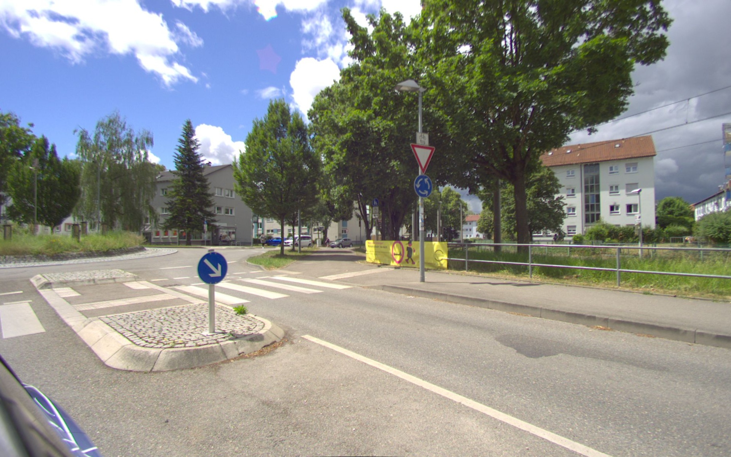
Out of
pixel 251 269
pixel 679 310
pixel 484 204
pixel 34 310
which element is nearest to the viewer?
pixel 679 310

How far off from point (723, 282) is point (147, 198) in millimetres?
57101

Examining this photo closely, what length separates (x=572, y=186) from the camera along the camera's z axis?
5521cm

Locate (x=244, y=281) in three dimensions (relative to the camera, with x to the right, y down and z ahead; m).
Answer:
(-3.57, 1.65, 11.82)

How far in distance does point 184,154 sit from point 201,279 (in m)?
41.6

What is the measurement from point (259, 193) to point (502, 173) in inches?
485

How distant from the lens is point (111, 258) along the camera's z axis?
21680 millimetres

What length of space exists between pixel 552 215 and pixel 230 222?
45599mm

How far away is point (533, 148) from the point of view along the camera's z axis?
1573cm

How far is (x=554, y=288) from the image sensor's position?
840 cm

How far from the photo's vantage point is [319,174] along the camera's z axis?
23970mm

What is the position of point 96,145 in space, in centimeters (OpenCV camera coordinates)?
(-3318, -999, 4782)

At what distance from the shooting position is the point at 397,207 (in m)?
27.6

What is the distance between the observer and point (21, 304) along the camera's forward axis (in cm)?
809

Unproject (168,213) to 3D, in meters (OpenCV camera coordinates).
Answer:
(-28.94, -1.97, 57.37)

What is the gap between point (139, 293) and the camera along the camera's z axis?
9204 millimetres

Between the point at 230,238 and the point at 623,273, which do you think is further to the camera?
the point at 230,238

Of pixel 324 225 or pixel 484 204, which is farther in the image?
pixel 324 225

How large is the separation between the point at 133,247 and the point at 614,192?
189 ft

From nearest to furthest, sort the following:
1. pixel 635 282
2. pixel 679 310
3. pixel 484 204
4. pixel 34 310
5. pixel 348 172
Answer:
pixel 679 310
pixel 34 310
pixel 635 282
pixel 348 172
pixel 484 204

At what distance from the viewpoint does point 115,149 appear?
48.0 meters

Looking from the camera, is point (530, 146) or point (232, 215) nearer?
point (530, 146)

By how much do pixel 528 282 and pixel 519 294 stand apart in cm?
200
